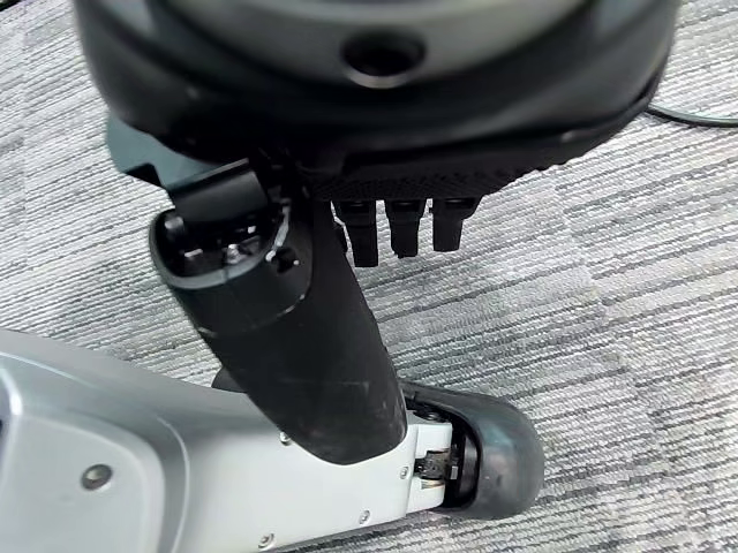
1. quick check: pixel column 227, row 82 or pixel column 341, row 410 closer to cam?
pixel column 227, row 82
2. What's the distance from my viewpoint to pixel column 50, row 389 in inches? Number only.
2.4
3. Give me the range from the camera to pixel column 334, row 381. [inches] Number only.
3.1
